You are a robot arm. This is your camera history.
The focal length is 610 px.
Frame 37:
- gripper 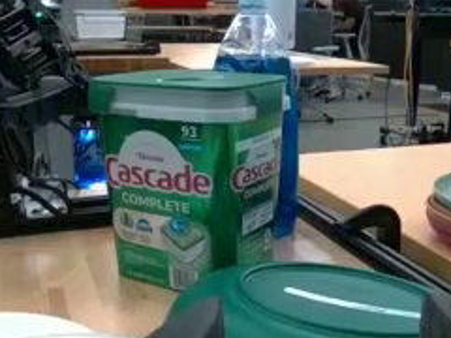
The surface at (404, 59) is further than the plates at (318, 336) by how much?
Approx. 3.97 meters
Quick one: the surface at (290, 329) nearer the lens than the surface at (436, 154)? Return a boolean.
True
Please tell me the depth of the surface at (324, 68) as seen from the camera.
Approx. 2.43 meters
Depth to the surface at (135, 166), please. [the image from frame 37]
Approx. 0.58 meters
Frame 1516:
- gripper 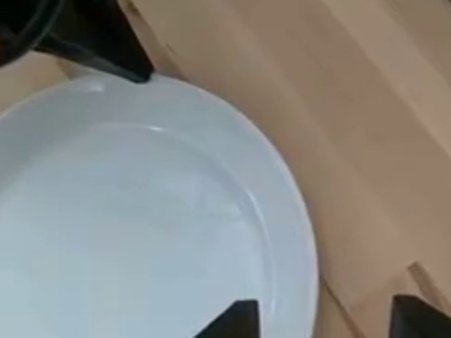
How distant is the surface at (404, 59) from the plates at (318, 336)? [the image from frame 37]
Approx. 4.24 meters
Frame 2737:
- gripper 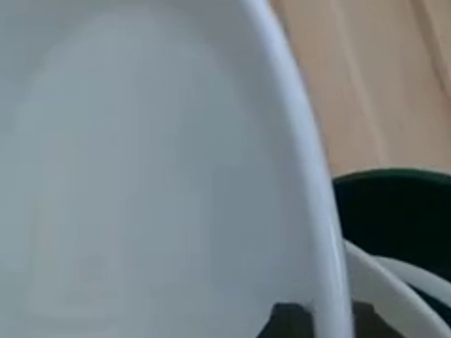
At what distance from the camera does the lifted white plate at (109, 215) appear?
Approx. 0.18 meters
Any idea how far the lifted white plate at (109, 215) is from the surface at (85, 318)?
Approx. 0.03 meters
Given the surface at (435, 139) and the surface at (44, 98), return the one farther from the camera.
The surface at (435, 139)
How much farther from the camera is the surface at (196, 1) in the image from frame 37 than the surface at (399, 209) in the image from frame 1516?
4.27 meters
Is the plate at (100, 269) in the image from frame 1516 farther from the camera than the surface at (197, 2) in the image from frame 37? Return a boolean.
False
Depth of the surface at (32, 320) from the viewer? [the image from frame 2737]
Approx. 0.19 meters
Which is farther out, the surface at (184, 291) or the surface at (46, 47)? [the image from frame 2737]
The surface at (46, 47)
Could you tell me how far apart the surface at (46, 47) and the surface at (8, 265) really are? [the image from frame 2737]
Approx. 0.07 meters
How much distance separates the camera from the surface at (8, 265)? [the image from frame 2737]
Approx. 0.20 meters
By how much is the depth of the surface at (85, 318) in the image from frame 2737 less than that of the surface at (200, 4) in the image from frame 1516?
0.19 meters
